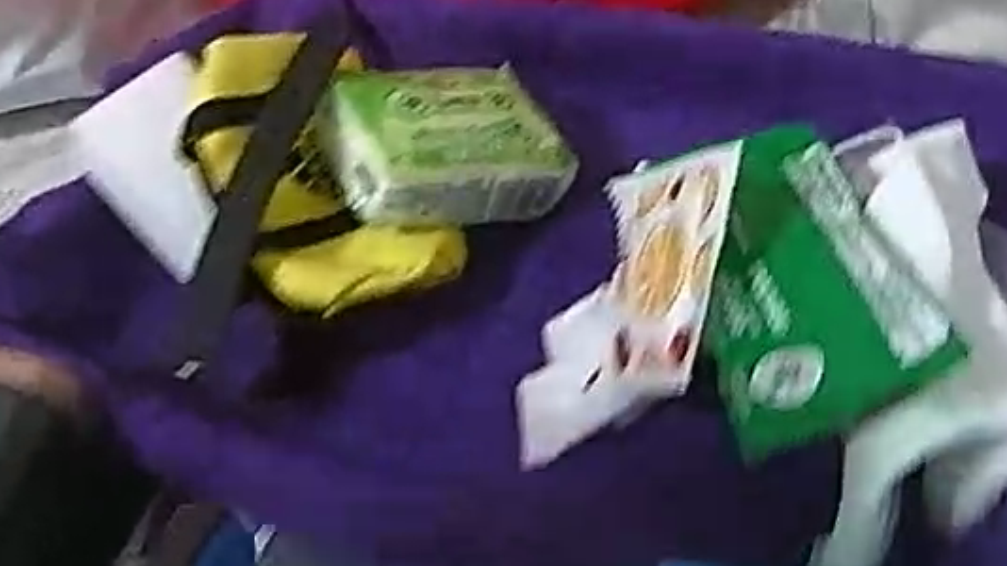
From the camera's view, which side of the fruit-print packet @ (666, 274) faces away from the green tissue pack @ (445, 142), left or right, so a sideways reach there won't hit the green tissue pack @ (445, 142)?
Right

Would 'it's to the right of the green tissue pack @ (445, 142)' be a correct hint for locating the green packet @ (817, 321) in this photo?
Yes

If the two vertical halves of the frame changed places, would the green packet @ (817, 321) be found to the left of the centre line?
Yes

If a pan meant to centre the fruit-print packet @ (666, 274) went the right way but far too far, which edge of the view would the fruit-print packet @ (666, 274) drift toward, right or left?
Left

